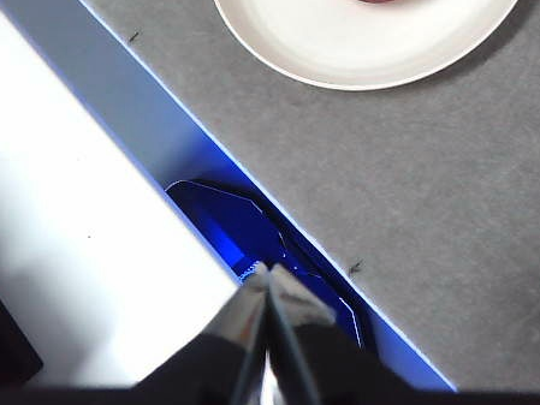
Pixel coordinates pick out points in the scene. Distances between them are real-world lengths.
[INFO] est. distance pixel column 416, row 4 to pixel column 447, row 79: 52 mm.
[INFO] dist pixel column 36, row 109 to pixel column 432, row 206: 281 mm.
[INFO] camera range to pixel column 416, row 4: 335 mm.
